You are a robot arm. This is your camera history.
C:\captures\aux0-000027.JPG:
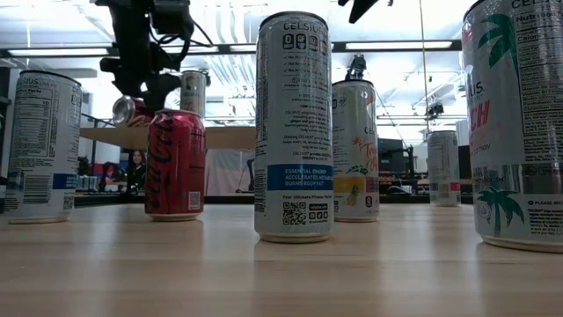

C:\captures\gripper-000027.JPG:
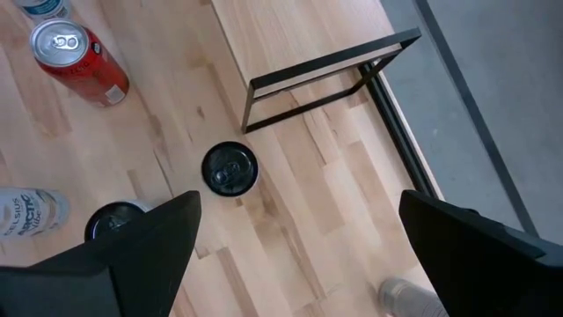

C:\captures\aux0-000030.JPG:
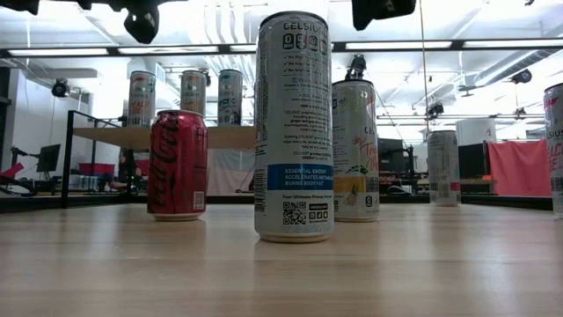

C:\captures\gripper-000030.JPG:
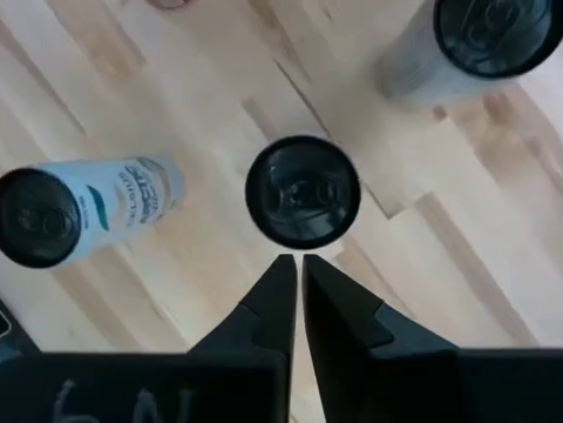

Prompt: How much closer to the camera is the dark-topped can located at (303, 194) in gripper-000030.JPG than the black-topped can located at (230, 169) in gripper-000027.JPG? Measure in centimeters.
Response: 9.8

